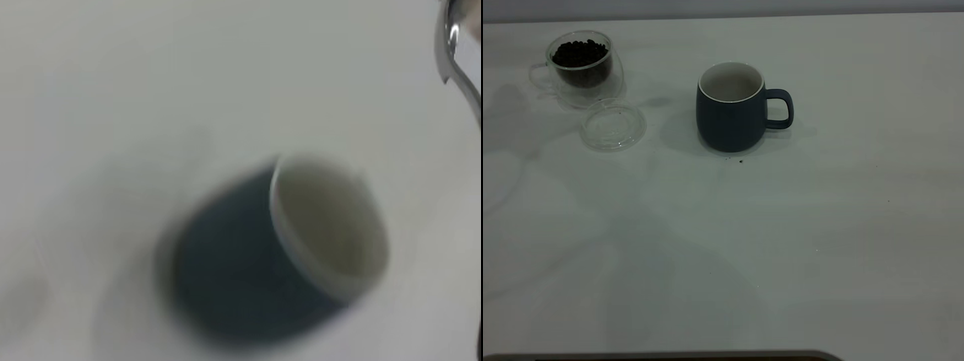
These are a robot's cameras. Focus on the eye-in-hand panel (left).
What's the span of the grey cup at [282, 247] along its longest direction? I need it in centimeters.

Maybe 11.3 centimeters.

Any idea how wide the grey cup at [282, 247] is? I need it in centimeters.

Something like 7.7 centimeters.

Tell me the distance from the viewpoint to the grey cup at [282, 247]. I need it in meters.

Roughly 0.334 meters from the viewpoint.

